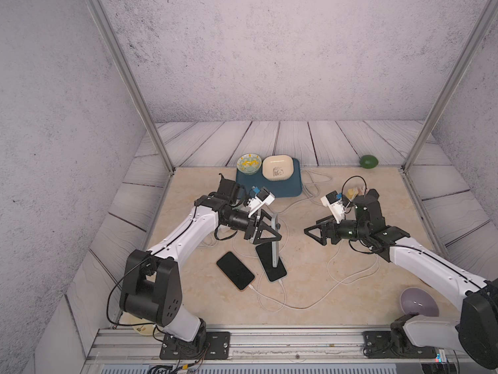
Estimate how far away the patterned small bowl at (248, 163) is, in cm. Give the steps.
Real size ≈ 11.9 cm
Opposite edges: (236, 163), (261, 163)
Apparent size = 261 - 236 = 25 px
Focal length ≈ 250 px
Distance = focal length × real size / apparent size = 250 × 11.9 / 25 = 119.0 cm
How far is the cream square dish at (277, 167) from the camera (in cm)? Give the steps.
Real size ≈ 13.6 cm
Opposite edges: (277, 153), (277, 181)
Apparent size = 181 - 153 = 28 px
Distance = focal length × real size / apparent size = 250 × 13.6 / 28 = 121.4 cm
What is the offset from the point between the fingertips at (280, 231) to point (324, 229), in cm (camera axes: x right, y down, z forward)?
12.5, -1.4, -3.4
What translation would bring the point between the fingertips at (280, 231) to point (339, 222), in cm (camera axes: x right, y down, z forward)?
17.3, -3.0, -0.9
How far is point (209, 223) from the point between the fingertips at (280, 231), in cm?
23.4
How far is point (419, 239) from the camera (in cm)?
98.9
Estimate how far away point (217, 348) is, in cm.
73.5
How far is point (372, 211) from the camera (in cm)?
64.0
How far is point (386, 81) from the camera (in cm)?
94.7
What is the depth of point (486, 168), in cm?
80.3
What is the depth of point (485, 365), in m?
0.42
